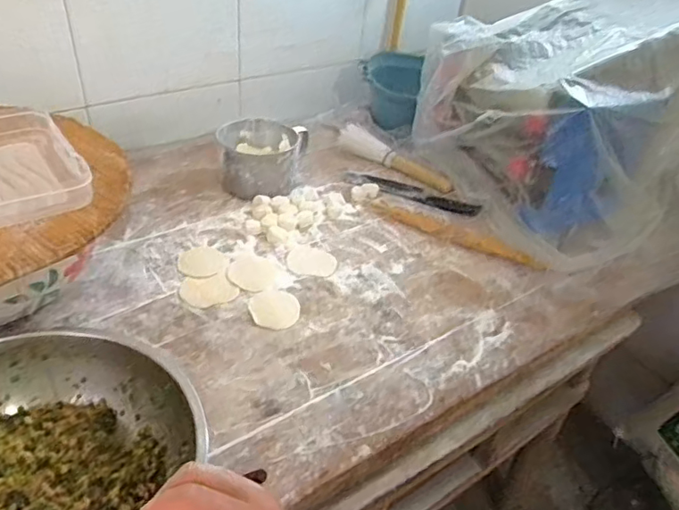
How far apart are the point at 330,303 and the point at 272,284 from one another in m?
0.088

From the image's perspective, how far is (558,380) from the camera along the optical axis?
792 mm

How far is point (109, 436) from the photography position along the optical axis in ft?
1.823

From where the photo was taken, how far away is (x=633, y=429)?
1.137 meters

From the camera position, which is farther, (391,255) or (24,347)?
(391,255)

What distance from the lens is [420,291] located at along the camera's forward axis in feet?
2.650

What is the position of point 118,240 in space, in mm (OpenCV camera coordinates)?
(-331, -21, 820)

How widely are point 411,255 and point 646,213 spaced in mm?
432

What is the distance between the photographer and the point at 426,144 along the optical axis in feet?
3.351

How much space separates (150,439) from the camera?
1.833ft

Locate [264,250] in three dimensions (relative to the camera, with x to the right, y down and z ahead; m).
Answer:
(-0.115, -0.007, 0.842)

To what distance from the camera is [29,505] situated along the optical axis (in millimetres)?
453

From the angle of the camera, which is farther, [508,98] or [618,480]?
[618,480]

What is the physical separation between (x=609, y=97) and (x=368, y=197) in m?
0.396

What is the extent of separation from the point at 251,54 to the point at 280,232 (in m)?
0.516

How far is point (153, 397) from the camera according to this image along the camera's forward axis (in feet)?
1.825

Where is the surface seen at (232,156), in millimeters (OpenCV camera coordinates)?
(-177, -162, 913)

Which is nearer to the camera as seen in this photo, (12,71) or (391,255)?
(391,255)

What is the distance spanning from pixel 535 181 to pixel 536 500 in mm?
778

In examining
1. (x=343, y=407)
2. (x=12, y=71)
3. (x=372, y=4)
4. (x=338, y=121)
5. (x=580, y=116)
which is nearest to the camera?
(x=343, y=407)

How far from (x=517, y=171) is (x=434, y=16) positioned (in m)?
0.825

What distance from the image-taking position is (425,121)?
0.997 meters

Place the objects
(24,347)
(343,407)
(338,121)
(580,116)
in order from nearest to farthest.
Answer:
(24,347), (343,407), (580,116), (338,121)
